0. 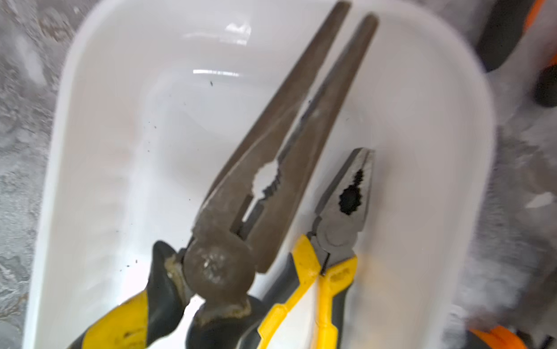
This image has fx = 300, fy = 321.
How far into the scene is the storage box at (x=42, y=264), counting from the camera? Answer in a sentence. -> The storage box at (x=42, y=264) appears at a camera distance of 10.4 centimeters.
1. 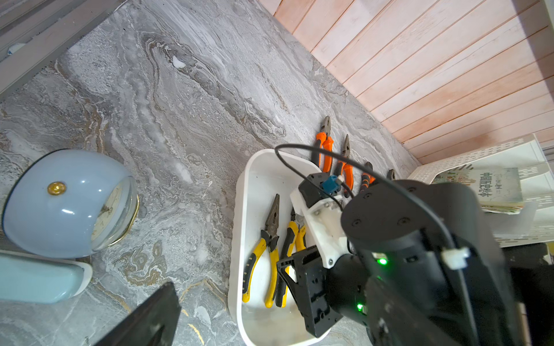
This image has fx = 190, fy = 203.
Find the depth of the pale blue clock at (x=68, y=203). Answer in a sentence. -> The camera sees the pale blue clock at (x=68, y=203) at a depth of 14.3 centimeters.
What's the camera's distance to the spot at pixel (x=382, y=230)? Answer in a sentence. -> The range from the camera to the spot at pixel (x=382, y=230) is 11.7 centimeters.
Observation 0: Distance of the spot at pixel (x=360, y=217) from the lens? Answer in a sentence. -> The camera's distance to the spot at pixel (x=360, y=217) comes out to 16.9 centimeters.
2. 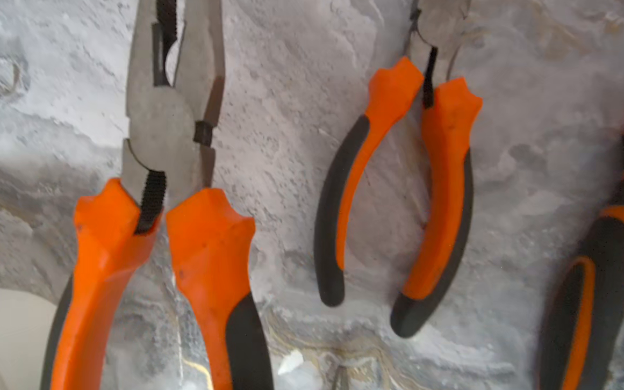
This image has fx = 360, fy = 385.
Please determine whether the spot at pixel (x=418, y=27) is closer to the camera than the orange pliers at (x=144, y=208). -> No.
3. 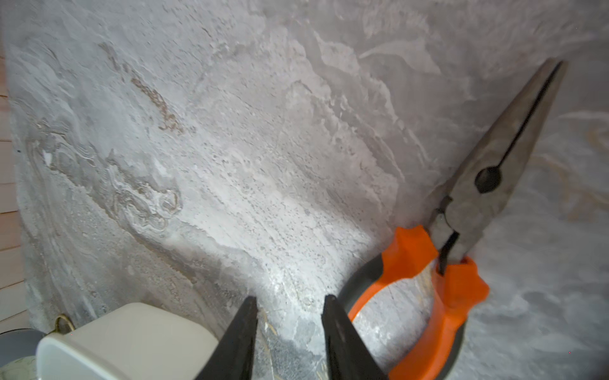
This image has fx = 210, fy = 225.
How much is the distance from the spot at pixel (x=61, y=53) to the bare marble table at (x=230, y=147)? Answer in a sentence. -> The direct distance between the spot at pixel (x=61, y=53) and the bare marble table at (x=230, y=147) works out to 23.3 centimeters.
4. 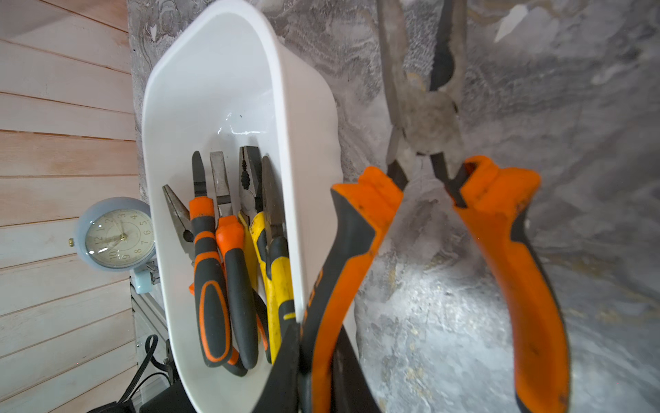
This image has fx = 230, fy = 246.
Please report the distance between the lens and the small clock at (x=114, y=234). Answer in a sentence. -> In this image, the depth of the small clock at (x=114, y=234) is roughly 27.4 centimeters.
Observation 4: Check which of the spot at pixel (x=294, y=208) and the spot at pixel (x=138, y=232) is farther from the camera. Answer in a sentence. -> Of the spot at pixel (x=294, y=208) and the spot at pixel (x=138, y=232), the camera is farther from the spot at pixel (x=138, y=232).
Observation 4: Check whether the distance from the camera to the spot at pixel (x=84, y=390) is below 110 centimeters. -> Yes.
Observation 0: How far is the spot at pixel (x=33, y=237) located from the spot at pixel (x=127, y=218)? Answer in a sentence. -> Measured point to point, the spot at pixel (x=33, y=237) and the spot at pixel (x=127, y=218) are 6.7 centimeters apart.
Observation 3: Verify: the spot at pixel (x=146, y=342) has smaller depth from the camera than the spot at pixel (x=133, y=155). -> Yes.
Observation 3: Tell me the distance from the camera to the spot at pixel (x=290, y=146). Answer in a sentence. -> The depth at the spot at pixel (x=290, y=146) is 13.4 centimeters.
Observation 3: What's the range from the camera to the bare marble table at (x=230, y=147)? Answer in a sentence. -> The range from the camera to the bare marble table at (x=230, y=147) is 15.2 centimeters.
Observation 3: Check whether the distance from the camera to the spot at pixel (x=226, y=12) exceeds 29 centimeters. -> No.
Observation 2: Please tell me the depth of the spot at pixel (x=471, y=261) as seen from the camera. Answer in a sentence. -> The camera is separated from the spot at pixel (x=471, y=261) by 15.9 centimeters.
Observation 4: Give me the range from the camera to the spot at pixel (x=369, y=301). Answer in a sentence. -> The spot at pixel (x=369, y=301) is at a depth of 15.2 centimeters.
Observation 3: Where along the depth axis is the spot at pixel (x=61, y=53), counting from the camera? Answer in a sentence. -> The spot at pixel (x=61, y=53) has a depth from the camera of 22.1 centimeters.
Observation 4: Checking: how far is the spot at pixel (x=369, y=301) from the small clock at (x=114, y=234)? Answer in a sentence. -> A straight line from the spot at pixel (x=369, y=301) to the small clock at (x=114, y=234) would be 30.2 centimeters long.
